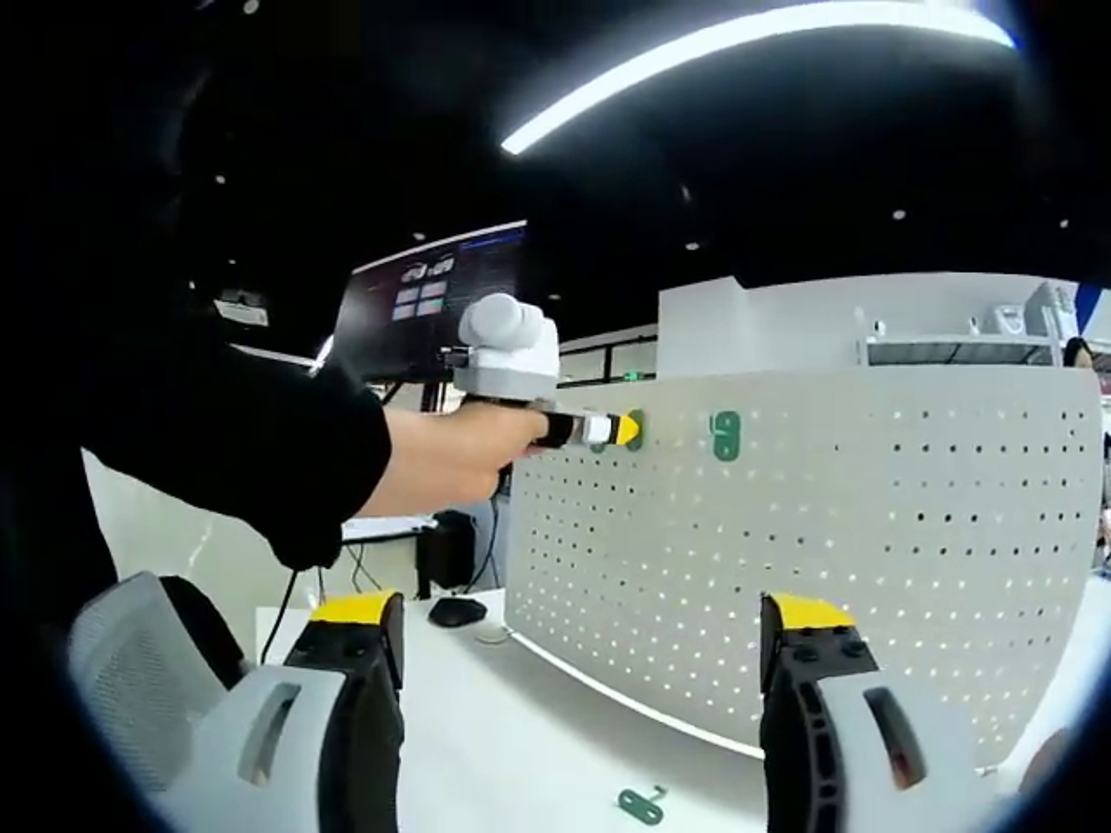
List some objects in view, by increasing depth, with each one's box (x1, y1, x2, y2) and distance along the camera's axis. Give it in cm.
1. green number: [710, 411, 741, 462], 31.1 cm
2. black computer mouse: [429, 597, 488, 628], 51.8 cm
3. large black monitor: [333, 220, 526, 382], 76.8 cm

